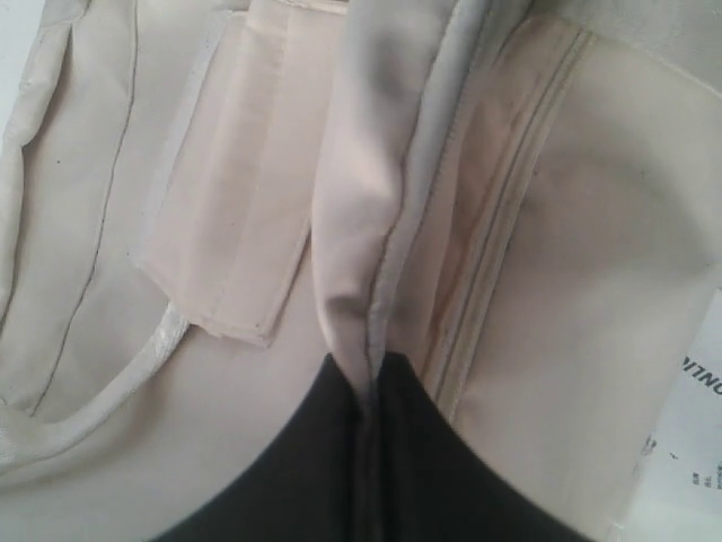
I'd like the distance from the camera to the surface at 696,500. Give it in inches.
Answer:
9.1 in
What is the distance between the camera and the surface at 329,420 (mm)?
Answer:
88 mm
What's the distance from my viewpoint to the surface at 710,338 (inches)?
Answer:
9.3 in
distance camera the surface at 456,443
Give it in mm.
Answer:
82 mm
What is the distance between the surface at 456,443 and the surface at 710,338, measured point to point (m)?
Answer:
0.205 m
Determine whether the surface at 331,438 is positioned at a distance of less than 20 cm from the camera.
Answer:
yep
